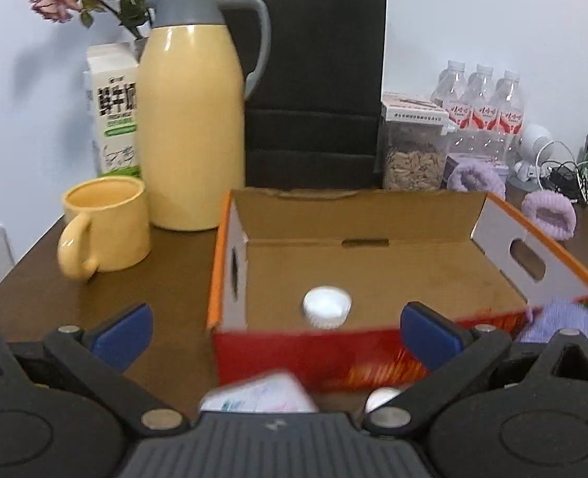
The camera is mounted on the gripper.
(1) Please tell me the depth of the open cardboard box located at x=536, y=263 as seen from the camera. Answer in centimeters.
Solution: ~35.7 cm
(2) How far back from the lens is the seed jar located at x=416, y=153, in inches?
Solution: ~22.8 in
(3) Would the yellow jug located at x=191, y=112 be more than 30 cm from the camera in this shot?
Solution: Yep
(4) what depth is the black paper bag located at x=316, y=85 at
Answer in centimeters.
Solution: ~54.4 cm
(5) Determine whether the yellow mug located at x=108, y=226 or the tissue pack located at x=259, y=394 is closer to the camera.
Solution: The tissue pack
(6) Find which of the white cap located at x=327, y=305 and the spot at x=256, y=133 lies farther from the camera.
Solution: The spot at x=256, y=133
